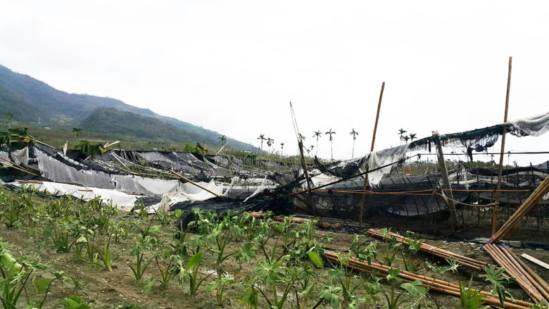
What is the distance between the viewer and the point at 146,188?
1307 cm

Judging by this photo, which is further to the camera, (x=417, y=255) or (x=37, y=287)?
(x=417, y=255)

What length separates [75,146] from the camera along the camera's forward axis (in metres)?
17.2

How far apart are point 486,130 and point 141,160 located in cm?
1671

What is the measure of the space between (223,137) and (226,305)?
42254mm

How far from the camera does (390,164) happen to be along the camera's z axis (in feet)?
22.8

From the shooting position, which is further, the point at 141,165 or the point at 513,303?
the point at 141,165

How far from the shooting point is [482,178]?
9891 millimetres

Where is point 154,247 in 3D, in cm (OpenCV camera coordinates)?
(-152, 117, 413)

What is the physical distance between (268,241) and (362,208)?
8.42 feet

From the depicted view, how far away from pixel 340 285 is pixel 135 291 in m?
2.27

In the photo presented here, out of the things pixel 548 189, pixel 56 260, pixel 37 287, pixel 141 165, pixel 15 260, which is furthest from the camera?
pixel 141 165

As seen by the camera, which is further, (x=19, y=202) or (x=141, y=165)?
(x=141, y=165)

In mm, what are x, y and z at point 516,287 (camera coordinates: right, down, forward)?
(2856, 1567, 3855)

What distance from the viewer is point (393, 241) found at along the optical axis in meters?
4.98

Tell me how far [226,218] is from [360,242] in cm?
263

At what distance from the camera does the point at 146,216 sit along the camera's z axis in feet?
22.5

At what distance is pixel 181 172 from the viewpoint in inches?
704

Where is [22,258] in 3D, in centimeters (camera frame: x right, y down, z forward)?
(-177, 73, 229)

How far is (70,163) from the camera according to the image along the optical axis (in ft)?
43.2

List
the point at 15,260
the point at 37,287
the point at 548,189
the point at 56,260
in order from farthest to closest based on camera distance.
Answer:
the point at 548,189, the point at 56,260, the point at 37,287, the point at 15,260

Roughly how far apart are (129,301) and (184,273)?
61 cm

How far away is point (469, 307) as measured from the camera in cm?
235
